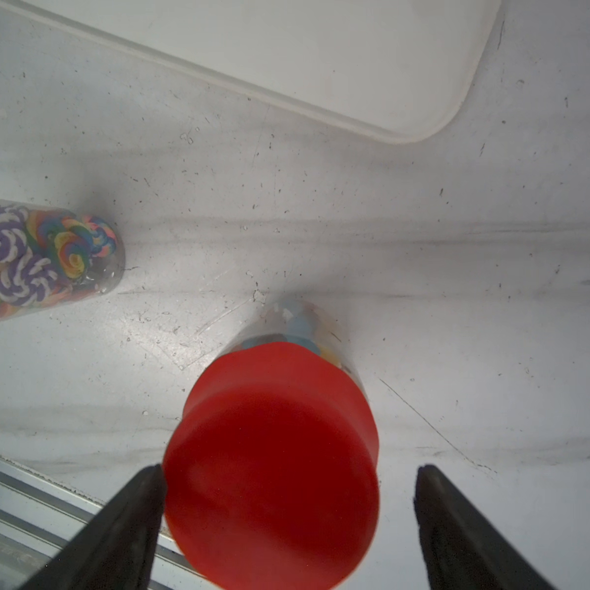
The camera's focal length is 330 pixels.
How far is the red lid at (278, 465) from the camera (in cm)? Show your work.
True span ≈ 5.6 cm
Opposite edges: (162, 465), (376, 465)
Span in pixels = 376 − 162 = 214 px
Depth = focal length × true span ÷ span in pixels = 330 × 5.6 ÷ 214 = 8.6 cm
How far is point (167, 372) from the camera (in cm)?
23.2
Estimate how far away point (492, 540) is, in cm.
6.8
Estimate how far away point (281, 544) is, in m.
0.083
